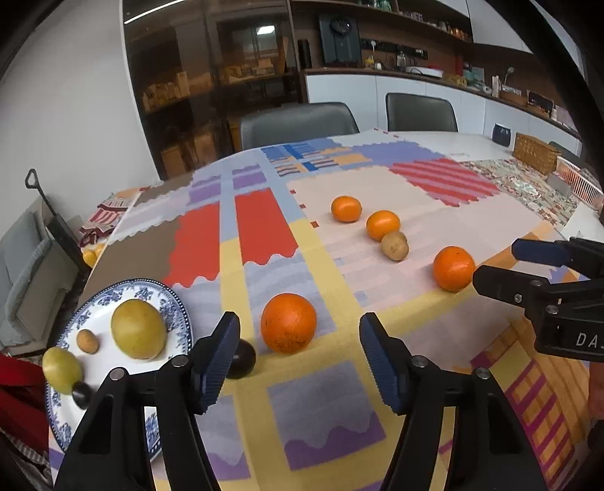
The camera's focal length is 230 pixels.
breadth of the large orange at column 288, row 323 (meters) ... 0.04
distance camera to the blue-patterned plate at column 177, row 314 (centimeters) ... 18
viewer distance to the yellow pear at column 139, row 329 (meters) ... 0.14
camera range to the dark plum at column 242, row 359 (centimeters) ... 14
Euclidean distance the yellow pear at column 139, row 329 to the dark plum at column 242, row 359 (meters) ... 0.08
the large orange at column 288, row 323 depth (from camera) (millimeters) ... 138
